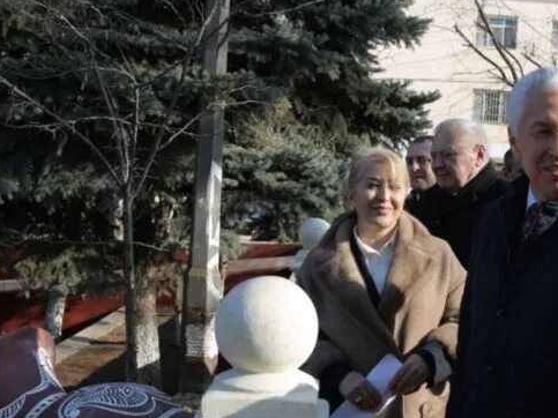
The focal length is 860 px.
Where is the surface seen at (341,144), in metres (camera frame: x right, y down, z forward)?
(0.70, -0.71, 9.54)

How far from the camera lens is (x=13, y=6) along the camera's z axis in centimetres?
628

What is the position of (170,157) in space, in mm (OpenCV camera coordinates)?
(-1033, -493, 8414)

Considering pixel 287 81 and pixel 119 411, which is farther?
pixel 287 81

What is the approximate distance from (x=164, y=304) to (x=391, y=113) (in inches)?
177

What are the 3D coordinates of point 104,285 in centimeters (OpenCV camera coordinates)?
(-165, 73, 838)

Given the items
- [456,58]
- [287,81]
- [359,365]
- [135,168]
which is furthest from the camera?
[456,58]

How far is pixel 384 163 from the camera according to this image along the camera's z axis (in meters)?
2.99

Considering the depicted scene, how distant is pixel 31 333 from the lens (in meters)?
3.70

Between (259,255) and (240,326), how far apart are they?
856 cm

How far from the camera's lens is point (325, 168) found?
861 cm

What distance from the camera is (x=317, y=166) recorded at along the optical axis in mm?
8501

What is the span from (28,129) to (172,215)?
1.63m

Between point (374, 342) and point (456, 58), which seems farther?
point (456, 58)

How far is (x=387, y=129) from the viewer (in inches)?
386

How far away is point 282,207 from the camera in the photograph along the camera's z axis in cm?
864

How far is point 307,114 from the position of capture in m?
9.36

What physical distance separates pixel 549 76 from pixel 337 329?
4.02ft

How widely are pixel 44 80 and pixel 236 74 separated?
1617 millimetres

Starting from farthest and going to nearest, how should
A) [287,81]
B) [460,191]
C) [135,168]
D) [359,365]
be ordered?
[287,81] > [135,168] > [460,191] > [359,365]

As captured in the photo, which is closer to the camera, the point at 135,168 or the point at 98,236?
the point at 135,168

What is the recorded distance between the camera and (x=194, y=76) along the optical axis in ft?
24.5

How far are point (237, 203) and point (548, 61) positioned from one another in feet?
46.7
